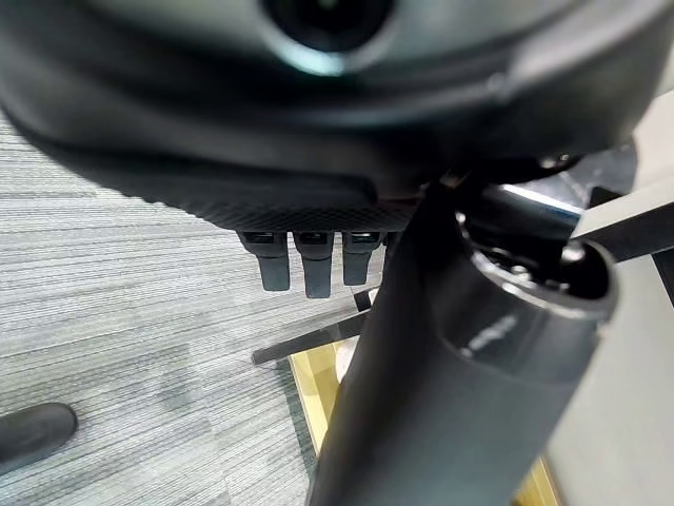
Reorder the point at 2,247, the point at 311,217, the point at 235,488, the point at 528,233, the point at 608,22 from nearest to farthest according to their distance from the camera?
the point at 608,22 → the point at 528,233 → the point at 311,217 → the point at 2,247 → the point at 235,488

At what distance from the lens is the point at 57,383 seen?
0.427 meters

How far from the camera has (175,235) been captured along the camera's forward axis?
0.559 m

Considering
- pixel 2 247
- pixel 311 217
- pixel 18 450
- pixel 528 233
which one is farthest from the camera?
pixel 2 247

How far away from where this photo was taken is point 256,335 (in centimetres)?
61.1

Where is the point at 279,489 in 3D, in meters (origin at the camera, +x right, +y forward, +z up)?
(-0.130, 0.574, -0.403)

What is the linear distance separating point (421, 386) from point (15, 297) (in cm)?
58.5

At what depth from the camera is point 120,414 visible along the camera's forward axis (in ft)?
1.513

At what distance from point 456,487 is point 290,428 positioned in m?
0.625

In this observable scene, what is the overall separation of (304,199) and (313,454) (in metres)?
0.684

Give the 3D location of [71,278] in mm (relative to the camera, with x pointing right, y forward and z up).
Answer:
(-406, 460, -19)

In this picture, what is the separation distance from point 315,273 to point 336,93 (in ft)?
0.458

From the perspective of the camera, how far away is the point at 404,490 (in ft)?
0.220

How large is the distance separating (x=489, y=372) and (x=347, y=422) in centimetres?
3.8

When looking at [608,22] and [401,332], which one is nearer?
[608,22]

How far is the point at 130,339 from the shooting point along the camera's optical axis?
0.487m

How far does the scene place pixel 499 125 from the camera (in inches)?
1.95

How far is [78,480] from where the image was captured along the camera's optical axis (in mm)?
419

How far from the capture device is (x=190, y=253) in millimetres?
568

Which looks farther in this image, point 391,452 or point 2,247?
point 2,247

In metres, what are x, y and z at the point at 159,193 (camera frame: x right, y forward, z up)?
(-0.038, 0.063, 0.014)

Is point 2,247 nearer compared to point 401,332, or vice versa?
point 401,332

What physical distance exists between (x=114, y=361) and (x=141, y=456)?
0.145m
